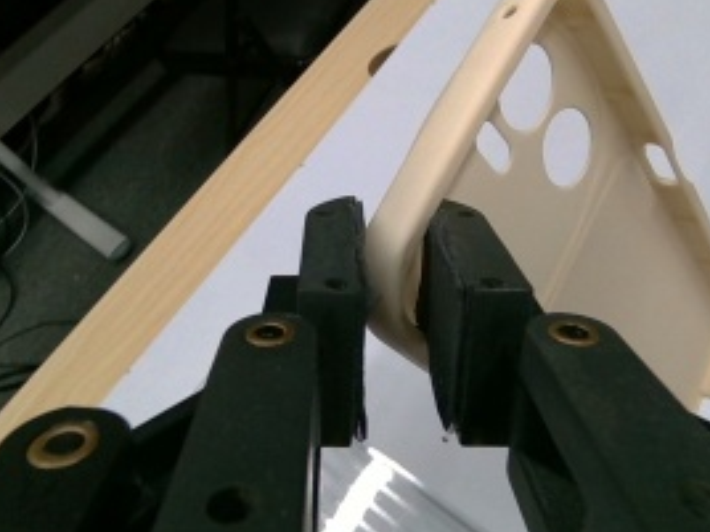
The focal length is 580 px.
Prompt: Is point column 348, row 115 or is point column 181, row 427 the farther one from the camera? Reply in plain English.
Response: That's point column 348, row 115.

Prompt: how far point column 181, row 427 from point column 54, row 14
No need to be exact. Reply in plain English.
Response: Roughly 1.7m in a straight line.

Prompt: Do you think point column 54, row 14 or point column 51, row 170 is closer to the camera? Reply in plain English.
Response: Point column 54, row 14, I think.

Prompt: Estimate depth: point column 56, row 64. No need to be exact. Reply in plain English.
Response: Close to 1.5m.

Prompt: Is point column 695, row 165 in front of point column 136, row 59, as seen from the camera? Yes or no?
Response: Yes

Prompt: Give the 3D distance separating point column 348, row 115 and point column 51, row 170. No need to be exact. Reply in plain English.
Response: Roughly 1.6m.

